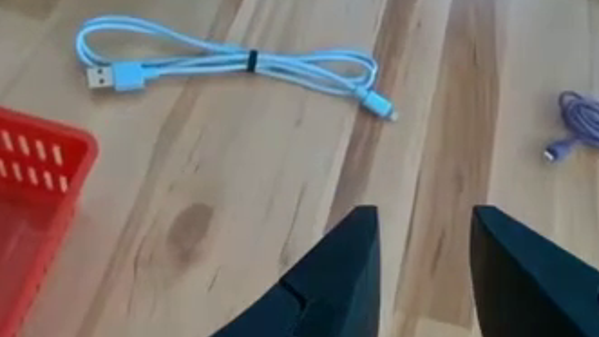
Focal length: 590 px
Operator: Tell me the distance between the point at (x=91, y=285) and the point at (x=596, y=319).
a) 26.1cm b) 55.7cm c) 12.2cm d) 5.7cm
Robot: a
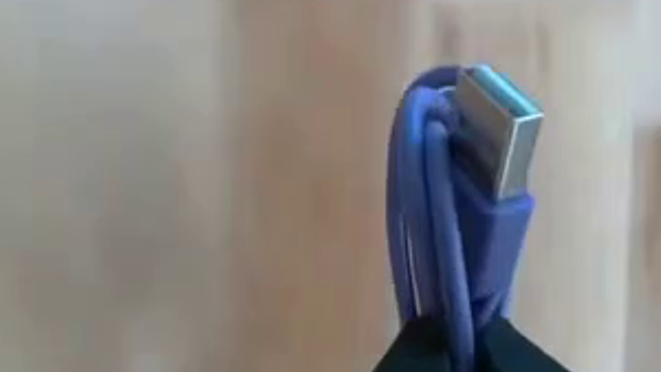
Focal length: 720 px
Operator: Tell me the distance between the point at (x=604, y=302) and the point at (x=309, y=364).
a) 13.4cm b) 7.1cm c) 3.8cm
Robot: b
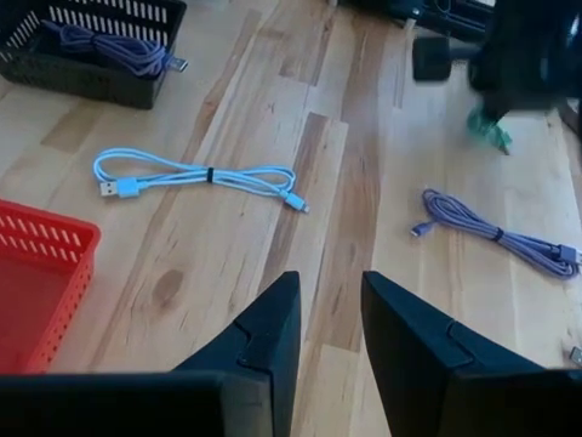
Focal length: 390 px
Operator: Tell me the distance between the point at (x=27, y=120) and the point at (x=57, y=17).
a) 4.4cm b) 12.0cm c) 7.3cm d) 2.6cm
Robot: b
